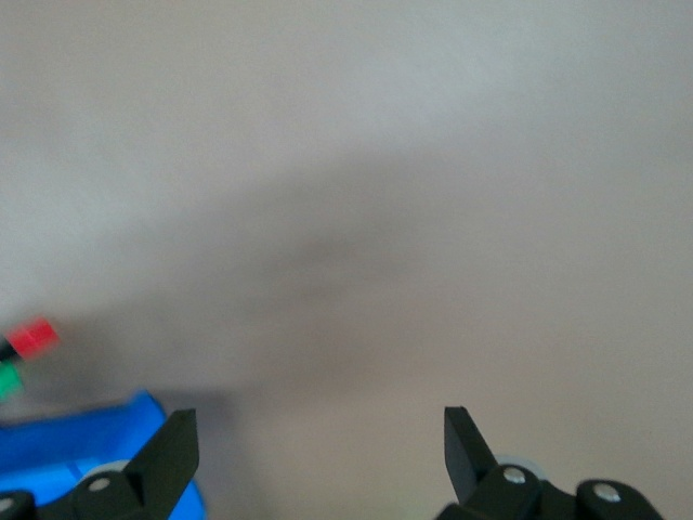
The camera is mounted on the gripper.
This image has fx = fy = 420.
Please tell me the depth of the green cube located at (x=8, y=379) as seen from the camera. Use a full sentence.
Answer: The camera is separated from the green cube located at (x=8, y=379) by 58.4 cm.
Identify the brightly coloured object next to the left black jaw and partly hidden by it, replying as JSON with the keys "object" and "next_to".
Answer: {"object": "blue object", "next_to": "left black jaw"}
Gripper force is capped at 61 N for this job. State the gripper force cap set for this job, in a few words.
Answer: 61 N
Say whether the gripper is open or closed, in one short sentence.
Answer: The gripper is open.
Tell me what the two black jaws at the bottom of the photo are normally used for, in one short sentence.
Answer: They are used to grip and hold objects.
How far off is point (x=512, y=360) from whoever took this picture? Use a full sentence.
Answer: From where the picture was taken, point (x=512, y=360) is about 56.5 cm away.
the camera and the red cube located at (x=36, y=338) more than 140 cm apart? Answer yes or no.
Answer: no
